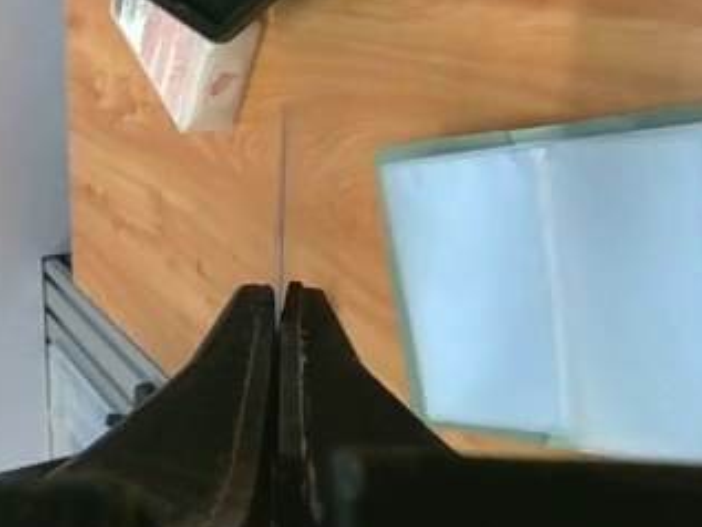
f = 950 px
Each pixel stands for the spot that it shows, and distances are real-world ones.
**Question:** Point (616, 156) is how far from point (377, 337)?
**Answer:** 16.2 centimeters

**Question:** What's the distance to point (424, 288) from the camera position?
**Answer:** 33.0 centimeters

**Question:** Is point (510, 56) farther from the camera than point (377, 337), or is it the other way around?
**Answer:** point (377, 337)

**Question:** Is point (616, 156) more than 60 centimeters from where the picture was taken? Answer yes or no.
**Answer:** no

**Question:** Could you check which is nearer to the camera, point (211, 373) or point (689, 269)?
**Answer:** point (211, 373)

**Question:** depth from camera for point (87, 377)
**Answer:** 73.2 centimeters

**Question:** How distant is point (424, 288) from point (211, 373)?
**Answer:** 23.0 centimeters

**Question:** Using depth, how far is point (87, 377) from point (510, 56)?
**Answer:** 51.4 centimeters

